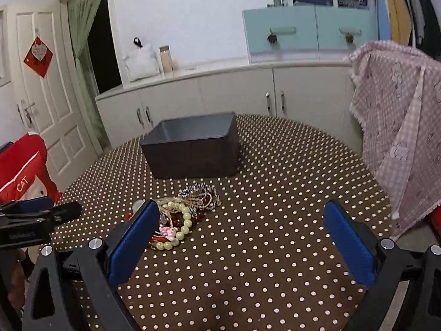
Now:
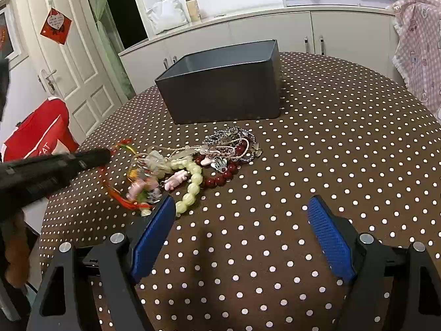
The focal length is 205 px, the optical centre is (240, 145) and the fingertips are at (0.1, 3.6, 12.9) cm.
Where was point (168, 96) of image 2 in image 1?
[150, 157]
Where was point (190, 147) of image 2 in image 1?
[168, 198]
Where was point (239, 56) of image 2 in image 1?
[205, 128]
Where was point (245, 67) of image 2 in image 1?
[209, 140]
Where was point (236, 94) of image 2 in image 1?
[202, 158]
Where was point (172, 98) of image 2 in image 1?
[153, 158]
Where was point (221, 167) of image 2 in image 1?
[192, 213]
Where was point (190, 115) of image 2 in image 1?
[167, 173]
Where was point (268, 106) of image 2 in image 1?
[226, 167]
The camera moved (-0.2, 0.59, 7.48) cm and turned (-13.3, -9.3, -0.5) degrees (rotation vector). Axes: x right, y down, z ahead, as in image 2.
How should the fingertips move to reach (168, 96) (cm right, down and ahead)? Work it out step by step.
Same point in image 1: (150, 157)
Lens distortion: too large to triangulate
Depth by eye ≈ 23.3 cm
Right of the camera ≈ -8.7 cm
Down from the camera ≈ -5.9 cm
From the fingertips = (right, down, depth) − fingertips = (-8.7, -5.9, 23.3) − (0.1, 3.6, 12.9) = (-8.8, -9.5, 10.4) cm
Between the fingers? no
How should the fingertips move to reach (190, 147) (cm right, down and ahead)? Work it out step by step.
Same point in image 1: (168, 198)
Lens distortion: too large to triangulate
Depth by eye ≈ 21.8 cm
Right of the camera = (x − centre x) × depth ÷ focal length = (190 − 240) × 21.8 ÷ 205 = -5.3 cm
Down from the camera = (y − centre y) × depth ÷ focal length = (147 − 145) × 21.8 ÷ 205 = 0.2 cm
From the fingertips = (right, down, depth) − fingertips = (-5.3, 0.2, 21.8) − (0.1, 3.6, 12.9) = (-5.4, -3.4, 8.9) cm
Between the fingers? no
